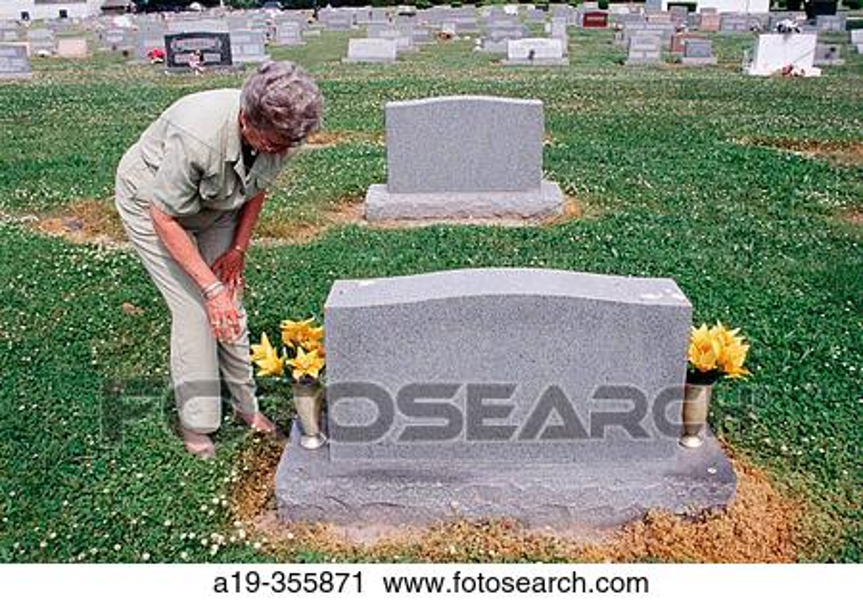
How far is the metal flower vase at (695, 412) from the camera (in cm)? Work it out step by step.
Edges: (698, 384), (691, 448)
Physical span ≈ 29.4 cm
Span in pixels = √((698 - 691)² + (448 - 384)²) = 64 px
Focal length ≈ 870 px
Depth = focal length × physical span / span in pixels = 870 × 29.4 / 64 = 399.7 cm
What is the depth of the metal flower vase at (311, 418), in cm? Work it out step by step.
Edges: (307, 379), (310, 449)
Physical span ≈ 33.1 cm
Span in pixels = √((310 - 307)² + (449 - 379)²) = 70 px
Depth = focal length × physical span / span in pixels = 870 × 33.1 / 70 = 411.4 cm
